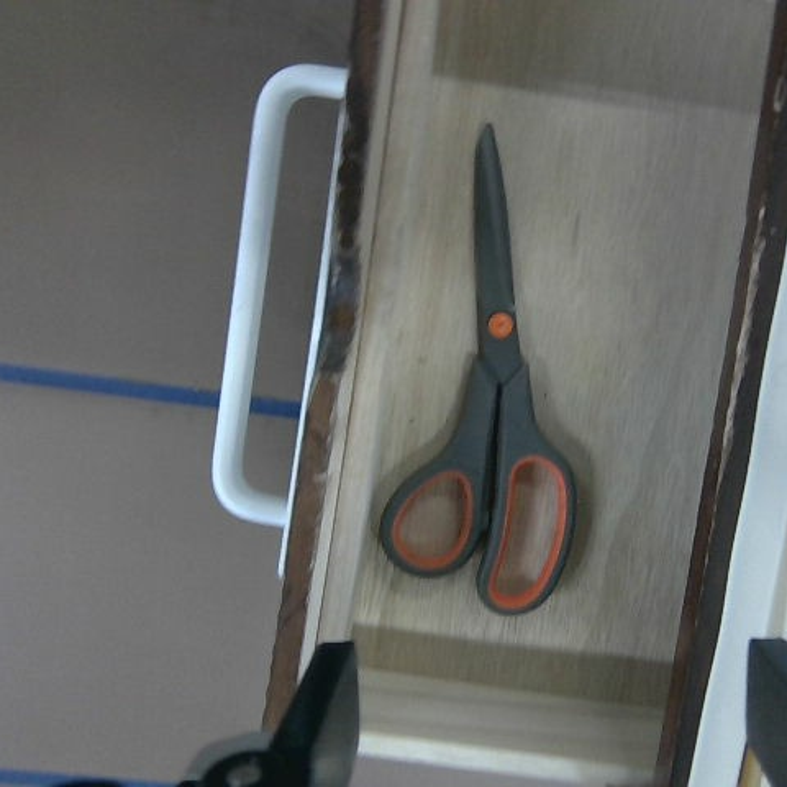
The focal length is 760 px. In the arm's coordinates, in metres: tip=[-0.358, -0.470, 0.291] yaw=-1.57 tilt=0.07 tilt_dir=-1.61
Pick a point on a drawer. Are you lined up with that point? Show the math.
Drawer: at (622, 107)
Spot straight below the gripper: (500, 513)
Offset right in the image ≈ 0.049 m
Offset up in the image ≈ 0.153 m
Image right, in the arm's axes = (cos(yaw), sin(yaw)) = (cos(-1.57), sin(-1.57)) = (0.001, -1.000)
Image up, in the arm's axes = (-sin(yaw), cos(yaw)) = (1.000, 0.001)
Move = offset right × image right + offset up × image up = 0.049 × (0.001, -1.000) + 0.153 × (1.000, 0.001) = (0.153, -0.049) m
Goal = tip + move = (-0.358, -0.470) + (0.153, -0.049) = (-0.205, -0.519) m
Length of the move = √(0.153² + (-0.049)²) = 0.161 m
Lined up (within 0.02 m)? 0.161 ≥ 0.02, so no
